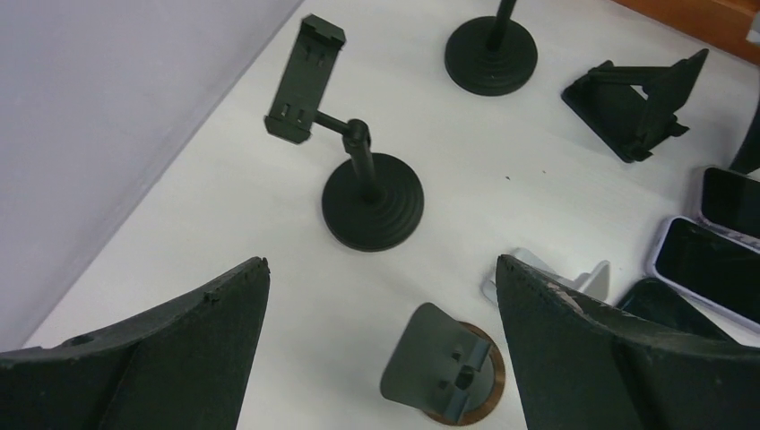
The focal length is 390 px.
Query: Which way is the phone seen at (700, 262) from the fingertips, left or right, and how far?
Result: 31.2 centimeters right
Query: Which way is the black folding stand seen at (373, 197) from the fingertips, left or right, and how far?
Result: 1.0 centimeters left
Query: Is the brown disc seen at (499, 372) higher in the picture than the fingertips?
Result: no
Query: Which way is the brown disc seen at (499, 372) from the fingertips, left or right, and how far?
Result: 10.9 centimeters right
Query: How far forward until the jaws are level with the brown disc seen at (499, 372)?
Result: 3.6 centimeters
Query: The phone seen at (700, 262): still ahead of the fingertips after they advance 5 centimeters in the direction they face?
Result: yes
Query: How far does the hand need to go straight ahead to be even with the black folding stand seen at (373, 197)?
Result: 19.1 centimeters
